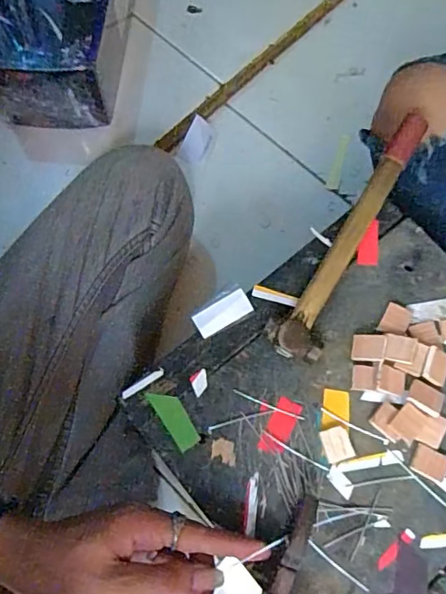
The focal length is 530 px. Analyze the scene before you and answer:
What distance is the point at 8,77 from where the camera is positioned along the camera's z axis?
0.597 metres

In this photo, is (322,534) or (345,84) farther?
(345,84)

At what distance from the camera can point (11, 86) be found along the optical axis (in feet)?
1.996

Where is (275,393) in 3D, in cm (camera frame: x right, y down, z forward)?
(3.9, 7.3, 39.5)

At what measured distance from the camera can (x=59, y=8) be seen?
0.609 meters

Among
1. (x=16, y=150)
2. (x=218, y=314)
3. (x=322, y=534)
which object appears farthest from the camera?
(x=16, y=150)

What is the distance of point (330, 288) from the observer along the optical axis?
409mm

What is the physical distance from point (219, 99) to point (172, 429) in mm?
488

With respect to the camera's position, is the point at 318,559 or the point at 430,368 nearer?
the point at 318,559

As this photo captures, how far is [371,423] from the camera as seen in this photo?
15.20 inches

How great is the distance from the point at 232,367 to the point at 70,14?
0.463m

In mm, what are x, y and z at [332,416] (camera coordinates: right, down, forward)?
(80, 89, 388)

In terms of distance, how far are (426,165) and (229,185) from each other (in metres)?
0.264

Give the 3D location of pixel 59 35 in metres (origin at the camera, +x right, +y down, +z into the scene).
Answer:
(-0.185, -0.293, 0.598)

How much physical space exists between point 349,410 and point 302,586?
0.126 m

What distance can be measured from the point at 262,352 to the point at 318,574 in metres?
0.159

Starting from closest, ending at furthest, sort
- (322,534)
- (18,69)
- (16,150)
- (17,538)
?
1. (17,538)
2. (322,534)
3. (18,69)
4. (16,150)

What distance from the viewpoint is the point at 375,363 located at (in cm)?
39.5

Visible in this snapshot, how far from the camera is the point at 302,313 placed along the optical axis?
40.3cm

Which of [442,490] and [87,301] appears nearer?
[442,490]

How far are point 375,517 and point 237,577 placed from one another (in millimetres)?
230

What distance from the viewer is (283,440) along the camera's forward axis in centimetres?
38.2

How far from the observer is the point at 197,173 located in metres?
0.688
